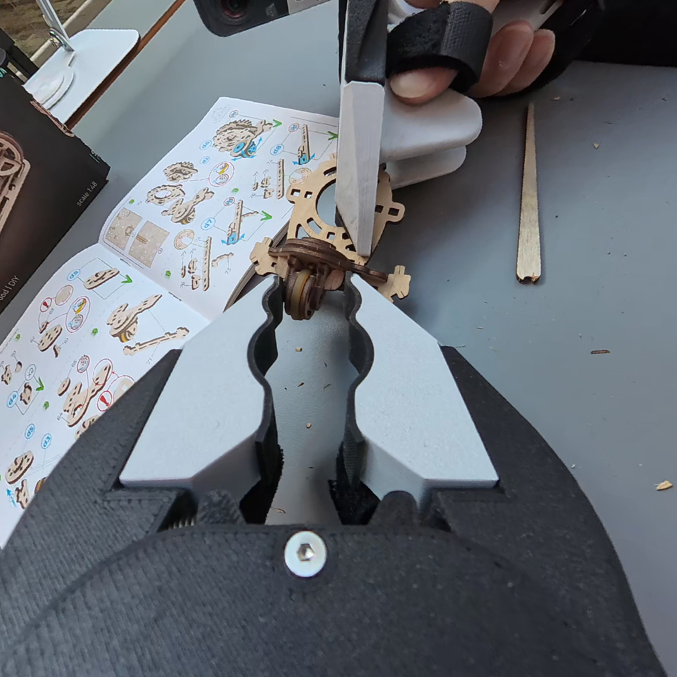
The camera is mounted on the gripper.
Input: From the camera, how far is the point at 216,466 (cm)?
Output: About 6.7 centimetres.
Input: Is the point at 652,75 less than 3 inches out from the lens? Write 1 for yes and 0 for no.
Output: 0
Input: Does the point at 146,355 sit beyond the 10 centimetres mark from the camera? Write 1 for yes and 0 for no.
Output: 1
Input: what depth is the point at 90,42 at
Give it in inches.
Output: The camera is 15.0 inches from the point at 90,42.
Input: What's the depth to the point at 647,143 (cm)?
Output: The depth is 15.7 centimetres.
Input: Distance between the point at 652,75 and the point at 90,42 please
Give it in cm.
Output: About 55.1 centimetres, straight-line.
